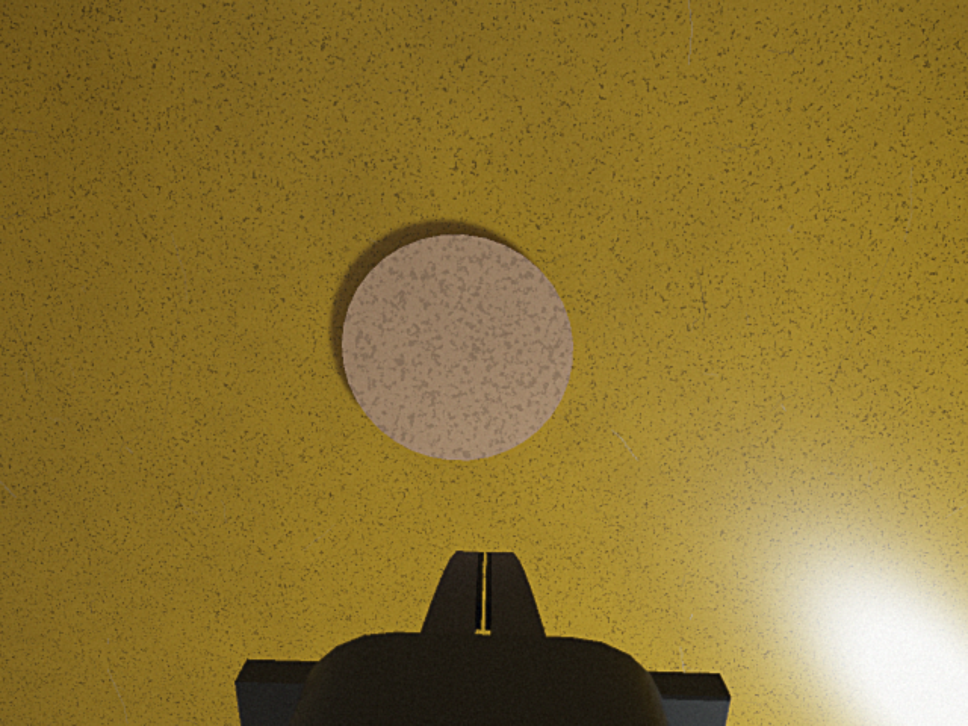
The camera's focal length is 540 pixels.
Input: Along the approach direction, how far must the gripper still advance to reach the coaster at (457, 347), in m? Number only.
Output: 0.11
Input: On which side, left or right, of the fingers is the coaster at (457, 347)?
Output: left
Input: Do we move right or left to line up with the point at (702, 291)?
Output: right
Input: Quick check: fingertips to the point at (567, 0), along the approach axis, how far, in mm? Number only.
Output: 118
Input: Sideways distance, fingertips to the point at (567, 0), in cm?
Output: right: 3
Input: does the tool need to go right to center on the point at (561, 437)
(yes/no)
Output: yes
